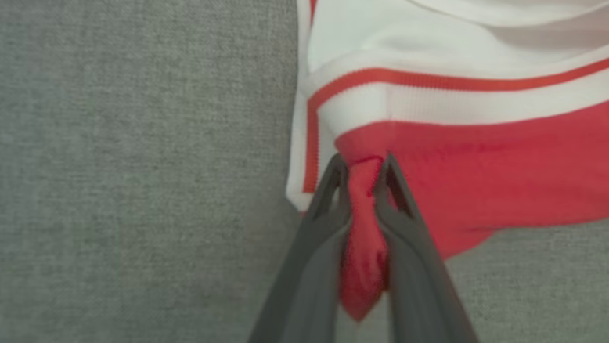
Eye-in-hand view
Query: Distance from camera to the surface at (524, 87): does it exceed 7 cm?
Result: yep
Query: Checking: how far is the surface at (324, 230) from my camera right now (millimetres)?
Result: Seen from the camera, the surface at (324, 230) lies at a depth of 80 mm.
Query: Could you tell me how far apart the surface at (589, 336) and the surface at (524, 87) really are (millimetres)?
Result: Going straight from the surface at (589, 336) to the surface at (524, 87) covers 97 mm.
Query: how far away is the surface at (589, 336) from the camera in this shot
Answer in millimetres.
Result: Measured from the camera, the surface at (589, 336) is 133 mm away.
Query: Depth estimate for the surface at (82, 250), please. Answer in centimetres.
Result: In camera coordinates, the surface at (82, 250) has a depth of 10.9 cm.
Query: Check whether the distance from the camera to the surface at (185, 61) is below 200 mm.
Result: yep
